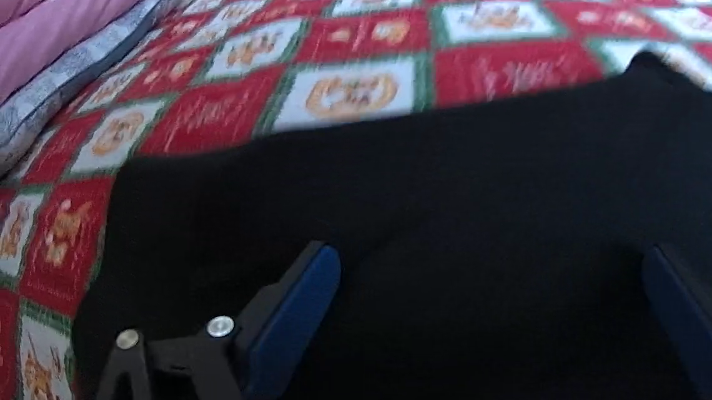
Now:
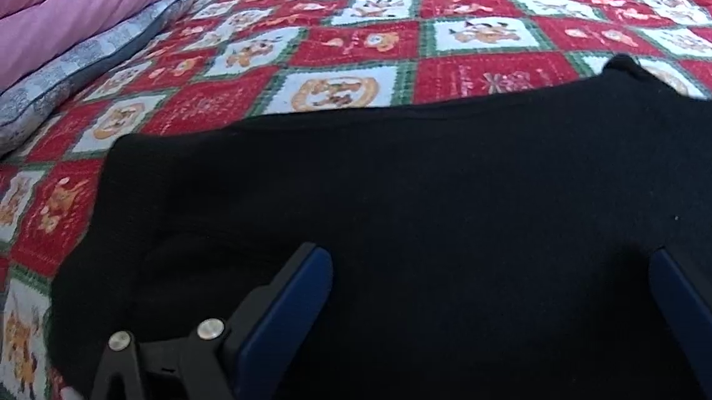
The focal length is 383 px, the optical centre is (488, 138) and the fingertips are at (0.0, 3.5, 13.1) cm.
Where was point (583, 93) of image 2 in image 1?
[612, 91]
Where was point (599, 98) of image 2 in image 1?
[629, 98]
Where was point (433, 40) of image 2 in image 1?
[445, 29]
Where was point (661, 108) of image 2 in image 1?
[686, 105]
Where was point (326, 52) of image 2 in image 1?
[333, 46]
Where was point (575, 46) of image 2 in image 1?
[589, 31]
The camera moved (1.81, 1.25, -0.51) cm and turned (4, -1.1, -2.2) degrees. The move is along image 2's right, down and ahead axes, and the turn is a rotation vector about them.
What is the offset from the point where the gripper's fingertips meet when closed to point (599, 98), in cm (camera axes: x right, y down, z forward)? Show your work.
Same point in image 1: (629, 98)
Lens distortion: too large to triangulate
Estimated depth ~ 16.0 cm
Right of the camera ~ 4.8 cm
Down from the camera ~ -1.7 cm
From the fingertips = (right, down, depth) - fingertips = (4.8, -1.7, 16.0) - (0.0, 3.5, 13.1) = (4.8, -5.2, 2.9) cm
Is that point where the fingertips would close? no
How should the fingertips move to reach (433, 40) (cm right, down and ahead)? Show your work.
Same point in image 1: (445, 29)
Lens distortion: small
With the camera's turn undone = (445, 29) rotated by (-4, 1.1, 2.2) degrees = (457, 56)
Shift in x = 457 - 433 = 24 px
Pixels from centre = 457 - 488 = -31 px
Depth = (focal length * move right - pixels from centre * move ahead) / shift = (383 * 1.81 - (-31) * (-0.51)) / 24 = (693.23 - 15.81) / 24 = 677.42 / 24 = 28.2 cm
Right of the camera ~ -4.1 cm
Down from the camera ~ -7.4 cm
From the fingertips = (right, down, depth) - fingertips = (-4.1, -7.4, 28.2) - (0.0, 3.5, 13.1) = (-4.1, -10.9, 15.1) cm
Is that point where the fingertips would close? no
